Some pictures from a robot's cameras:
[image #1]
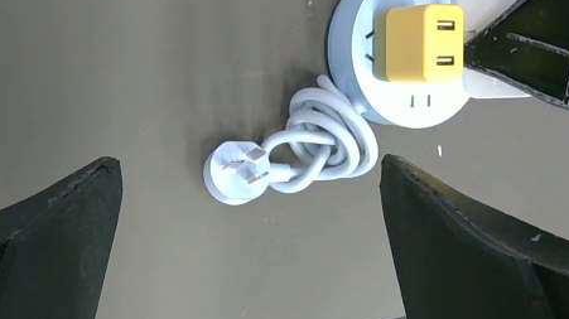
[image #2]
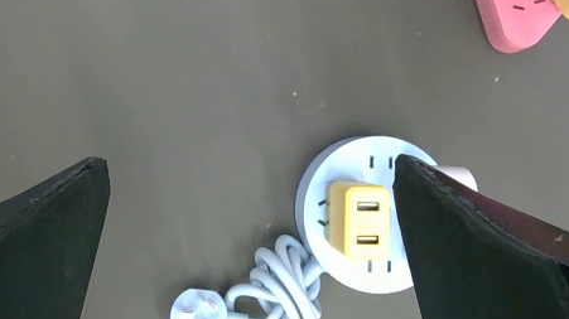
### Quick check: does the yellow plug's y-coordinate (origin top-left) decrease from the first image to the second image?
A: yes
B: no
B

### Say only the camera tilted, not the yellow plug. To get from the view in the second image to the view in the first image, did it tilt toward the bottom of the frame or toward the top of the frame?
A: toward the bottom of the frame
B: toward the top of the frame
A

